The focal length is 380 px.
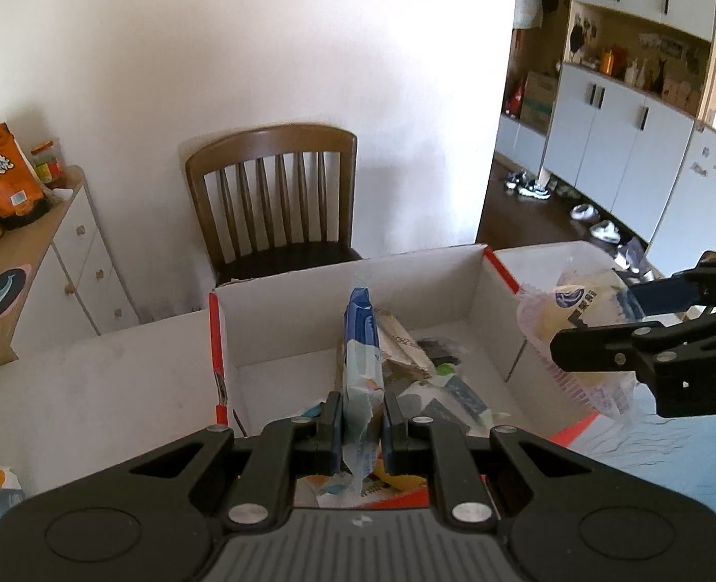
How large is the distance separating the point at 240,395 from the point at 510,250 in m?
0.45

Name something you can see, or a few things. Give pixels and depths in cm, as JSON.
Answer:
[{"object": "brown wooden chair", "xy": [286, 257], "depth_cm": 109.2}, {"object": "pale table", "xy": [109, 378], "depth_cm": 36.7}, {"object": "open cardboard box", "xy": [288, 332], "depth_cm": 37.6}, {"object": "blue-and-white snack packet", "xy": [361, 357], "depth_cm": 13.5}]

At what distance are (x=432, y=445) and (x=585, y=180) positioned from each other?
2.60 metres

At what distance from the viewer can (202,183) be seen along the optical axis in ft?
2.90

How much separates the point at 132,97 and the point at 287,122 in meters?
0.42

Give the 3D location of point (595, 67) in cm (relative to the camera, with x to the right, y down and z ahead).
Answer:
(153.0, -147.7, 180.5)

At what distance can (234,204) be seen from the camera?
3.288 feet

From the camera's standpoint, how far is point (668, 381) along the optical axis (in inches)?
3.31

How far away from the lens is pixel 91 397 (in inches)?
13.59

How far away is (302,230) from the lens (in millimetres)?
1117

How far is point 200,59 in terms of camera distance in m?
0.74

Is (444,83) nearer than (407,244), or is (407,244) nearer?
(444,83)

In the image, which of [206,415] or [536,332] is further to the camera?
[206,415]

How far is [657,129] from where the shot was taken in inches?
57.16

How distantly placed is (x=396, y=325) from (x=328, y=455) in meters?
0.28

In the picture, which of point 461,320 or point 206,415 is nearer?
point 206,415

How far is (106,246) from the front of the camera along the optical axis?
36.72 inches

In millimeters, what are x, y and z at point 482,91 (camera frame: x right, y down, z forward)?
(399, -648, 1066)
